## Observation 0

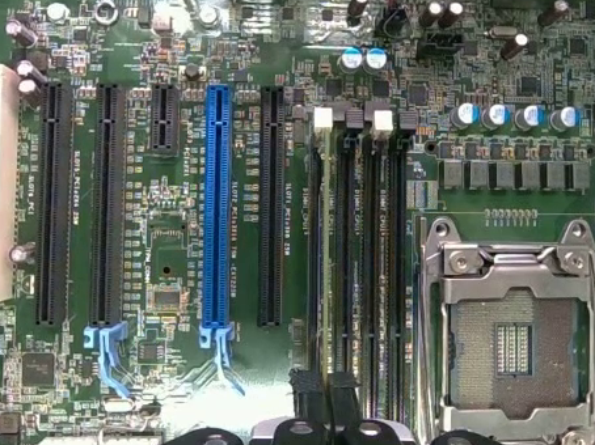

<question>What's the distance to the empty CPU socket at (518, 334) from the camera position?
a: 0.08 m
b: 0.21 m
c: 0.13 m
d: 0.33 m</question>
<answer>b: 0.21 m</answer>
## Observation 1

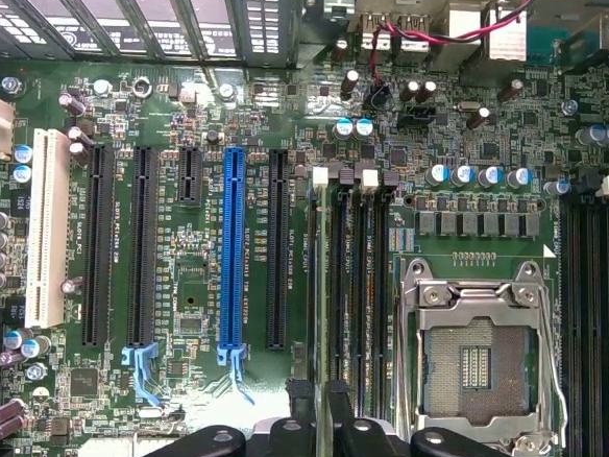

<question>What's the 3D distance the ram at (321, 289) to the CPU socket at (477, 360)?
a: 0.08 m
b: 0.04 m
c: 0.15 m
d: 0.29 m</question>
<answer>a: 0.08 m</answer>
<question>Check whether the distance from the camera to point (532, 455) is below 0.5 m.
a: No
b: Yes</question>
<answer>b: Yes</answer>
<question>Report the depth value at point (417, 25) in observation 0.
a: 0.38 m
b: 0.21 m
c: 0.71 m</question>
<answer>b: 0.21 m</answer>
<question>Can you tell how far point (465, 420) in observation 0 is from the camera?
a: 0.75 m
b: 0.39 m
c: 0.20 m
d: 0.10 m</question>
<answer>c: 0.20 m</answer>
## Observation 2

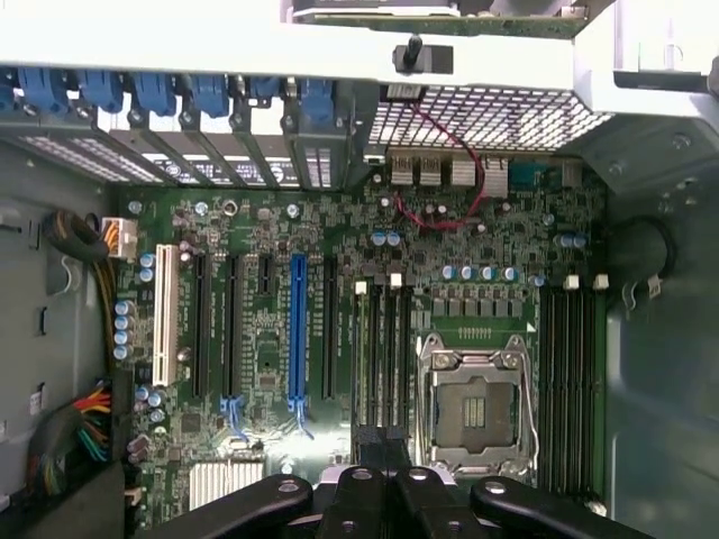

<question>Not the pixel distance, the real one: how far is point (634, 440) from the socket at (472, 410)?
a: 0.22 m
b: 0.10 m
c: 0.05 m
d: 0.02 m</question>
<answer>b: 0.10 m</answer>
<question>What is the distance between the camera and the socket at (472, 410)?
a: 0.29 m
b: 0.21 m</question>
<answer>a: 0.29 m</answer>
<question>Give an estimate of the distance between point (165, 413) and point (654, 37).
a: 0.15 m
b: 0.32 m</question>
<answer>b: 0.32 m</answer>
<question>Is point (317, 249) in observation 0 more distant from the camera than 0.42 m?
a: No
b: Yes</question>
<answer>a: No</answer>
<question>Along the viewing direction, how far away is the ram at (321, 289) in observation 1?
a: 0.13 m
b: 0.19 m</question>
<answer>b: 0.19 m</answer>
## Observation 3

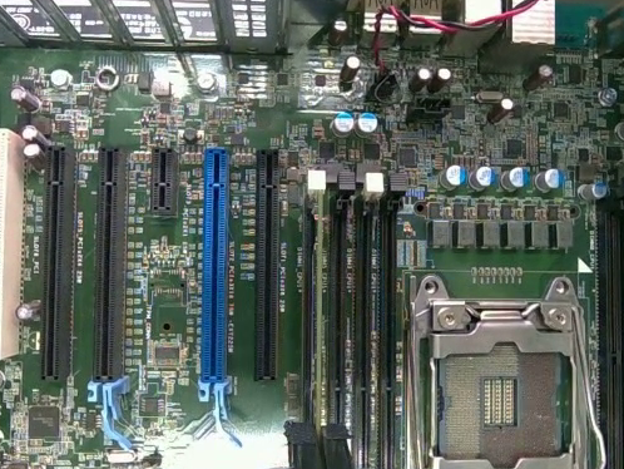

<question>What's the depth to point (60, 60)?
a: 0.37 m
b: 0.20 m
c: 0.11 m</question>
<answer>b: 0.20 m</answer>
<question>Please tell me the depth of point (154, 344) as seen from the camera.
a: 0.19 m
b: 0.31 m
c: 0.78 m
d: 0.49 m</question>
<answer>a: 0.19 m</answer>
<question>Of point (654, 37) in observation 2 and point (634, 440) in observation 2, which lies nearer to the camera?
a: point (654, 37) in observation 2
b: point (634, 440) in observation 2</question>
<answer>a: point (654, 37) in observation 2</answer>
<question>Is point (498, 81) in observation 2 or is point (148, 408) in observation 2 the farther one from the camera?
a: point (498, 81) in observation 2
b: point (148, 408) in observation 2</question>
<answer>b: point (148, 408) in observation 2</answer>
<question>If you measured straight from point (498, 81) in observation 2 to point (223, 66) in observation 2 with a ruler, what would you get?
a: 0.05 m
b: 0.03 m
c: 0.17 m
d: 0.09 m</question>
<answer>d: 0.09 m</answer>
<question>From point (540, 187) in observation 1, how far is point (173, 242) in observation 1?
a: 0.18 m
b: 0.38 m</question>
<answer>a: 0.18 m</answer>
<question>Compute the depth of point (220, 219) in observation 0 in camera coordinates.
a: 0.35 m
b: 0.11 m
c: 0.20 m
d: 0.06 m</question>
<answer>c: 0.20 m</answer>
